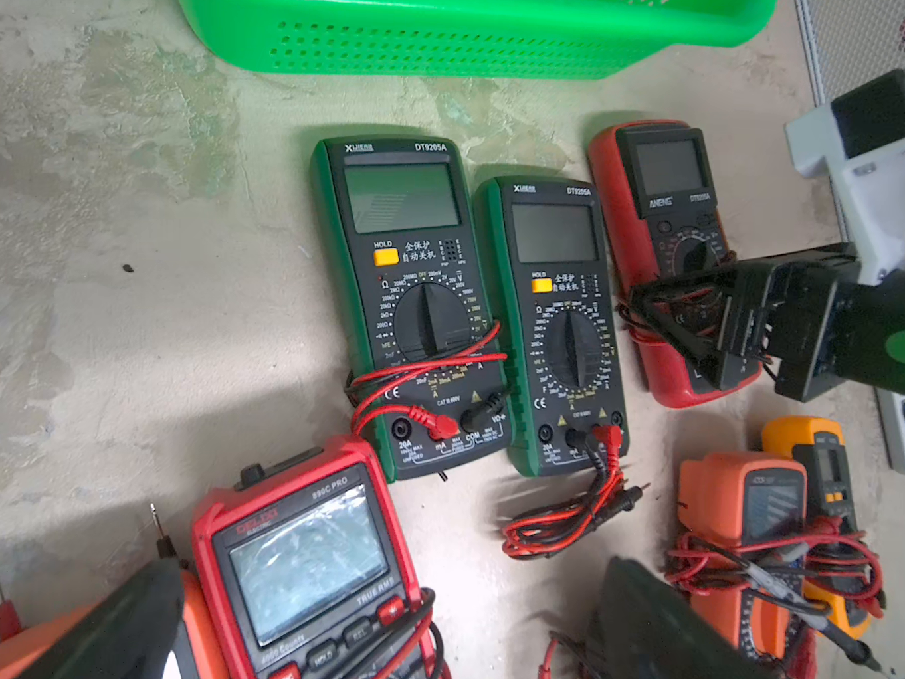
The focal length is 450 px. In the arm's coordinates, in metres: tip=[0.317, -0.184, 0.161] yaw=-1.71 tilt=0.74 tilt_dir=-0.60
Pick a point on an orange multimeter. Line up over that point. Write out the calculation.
Orange multimeter: at (741, 491)
Going straight down, the gripper lands at: (311, 505)
Offset right in the picture ≈ 0.263 m
Offset up in the picture ≈ -0.010 m (as if seen from straight overhead; perspective puts the point's pixel above the landing spot)
Picture right, in the arm's axes = (cos(yaw), sin(yaw)) = (cos(-1.71), sin(-1.71)) = (-0.139, -0.990)
Picture up, in the arm's axes = (-sin(yaw), cos(yaw)) = (0.990, -0.139)
Move = offset right · picture right + offset up · picture up = 0.263 · (-0.139, -0.990) + (-0.010) · (0.990, -0.139) = (-0.046, -0.259) m
Target = tip + move = (0.317, -0.184) + (-0.046, -0.259) = (0.271, -0.443) m
Length of the move = √((-0.046)² + (-0.259)²) = 0.263 m
Lined up to begin with (within 0.02 m)? 0.263 ≥ 0.02, so no
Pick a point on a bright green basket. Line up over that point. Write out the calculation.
Bright green basket: at (541, 10)
Going straight down, the gripper lands at: (311, 505)
Offset right in the picture ≈ 0.089 m
Offset up in the picture ≈ 0.205 m
Picture right, in the arm's axes = (cos(yaw), sin(yaw)) = (cos(-1.71), sin(-1.71)) = (-0.139, -0.990)
Picture up, in the arm's axes = (-sin(yaw), cos(yaw)) = (0.990, -0.139)
Move = offset right · picture right + offset up · picture up = 0.089 · (-0.139, -0.990) + 0.205 · (0.990, -0.139) = (0.191, -0.117) m
Target = tip + move = (0.317, -0.184) + (0.191, -0.117) = (0.508, -0.301) m
Length of the move = √(0.191² + (-0.117)²) = 0.224 m
Lined up to begin with (within 0.02 m)? 0.224 ≥ 0.02, so no
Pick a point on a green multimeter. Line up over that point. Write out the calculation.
Green multimeter: at (541, 228)
Going straight down, the gripper lands at: (311, 505)
Offset right in the picture ≈ 0.136 m
Offset up in the picture ≈ 0.137 m
Picture right, in the arm's axes = (cos(yaw), sin(yaw)) = (cos(-1.71), sin(-1.71)) = (-0.139, -0.990)
Picture up, in the arm's axes = (-sin(yaw), cos(yaw)) = (0.990, -0.139)
Move = offset right · picture right + offset up · picture up = 0.136 · (-0.139, -0.990) + 0.137 · (0.990, -0.139) = (0.117, -0.154) m
Target = tip + move = (0.317, -0.184) + (0.117, -0.154) = (0.434, -0.338) m
Length of the move = √(0.117² + (-0.154)²) = 0.193 m
Lined up to begin with (within 0.02 m)? 0.193 ≥ 0.02, so no
